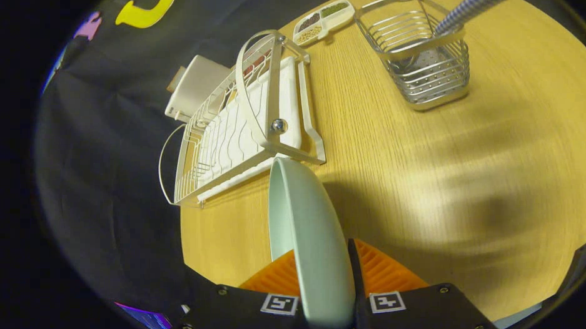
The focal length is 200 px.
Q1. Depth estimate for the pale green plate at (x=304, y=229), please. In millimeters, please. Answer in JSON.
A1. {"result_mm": 90}

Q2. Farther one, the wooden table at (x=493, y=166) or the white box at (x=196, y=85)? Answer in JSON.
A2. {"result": "white box"}

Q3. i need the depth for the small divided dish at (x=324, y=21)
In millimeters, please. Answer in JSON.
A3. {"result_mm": 333}

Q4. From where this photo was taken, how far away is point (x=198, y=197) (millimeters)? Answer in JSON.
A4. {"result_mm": 480}

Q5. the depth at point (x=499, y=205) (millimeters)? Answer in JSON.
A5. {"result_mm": 94}

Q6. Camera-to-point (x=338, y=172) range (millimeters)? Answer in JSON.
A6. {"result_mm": 224}

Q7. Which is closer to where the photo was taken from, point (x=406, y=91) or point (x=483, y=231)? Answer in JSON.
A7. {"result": "point (x=483, y=231)"}

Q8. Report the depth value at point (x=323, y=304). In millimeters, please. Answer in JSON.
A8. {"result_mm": 64}

